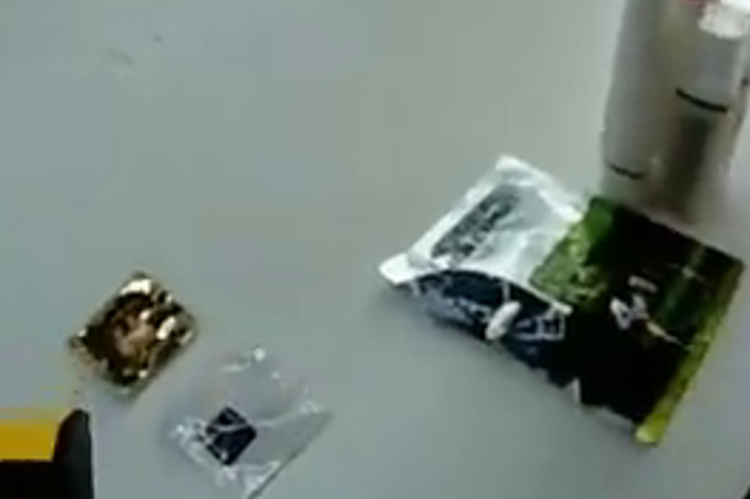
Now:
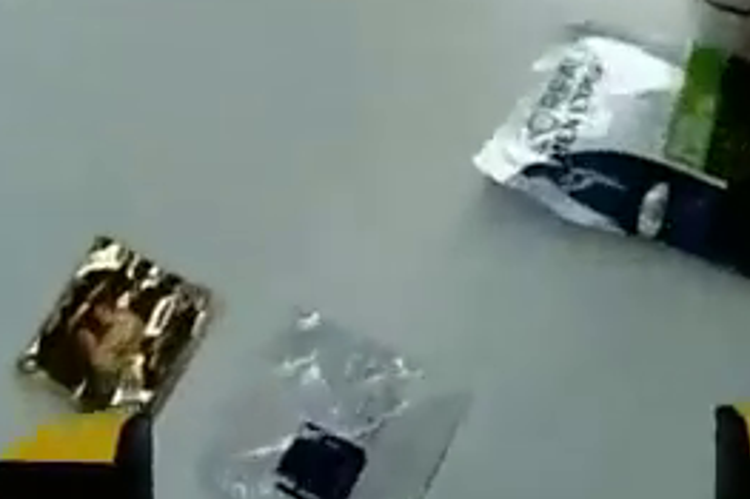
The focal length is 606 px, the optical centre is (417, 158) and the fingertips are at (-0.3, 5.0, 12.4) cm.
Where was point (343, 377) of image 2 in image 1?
[264, 382]
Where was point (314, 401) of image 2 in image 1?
[242, 393]
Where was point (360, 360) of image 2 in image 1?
[277, 376]
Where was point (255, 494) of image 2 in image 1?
[187, 445]
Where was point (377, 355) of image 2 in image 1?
[288, 374]
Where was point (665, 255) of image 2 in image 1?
[503, 355]
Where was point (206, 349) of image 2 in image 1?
[186, 354]
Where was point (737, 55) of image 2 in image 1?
[626, 208]
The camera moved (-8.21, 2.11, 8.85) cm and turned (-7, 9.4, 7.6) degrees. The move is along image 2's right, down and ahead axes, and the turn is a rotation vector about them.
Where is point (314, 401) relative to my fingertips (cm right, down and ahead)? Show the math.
Same point in image 1: (242, 393)
Lens distortion: too large to triangulate
Depth ≈ 17.0 cm
Right of the camera ≈ -3.1 cm
Down from the camera ≈ 7.3 cm
From the fingertips = (right, down, depth) − fingertips = (-3.1, 7.3, 17.0) − (-0.3, 5.0, 12.4) = (-2.8, 2.3, 4.6) cm
Between the fingers? no
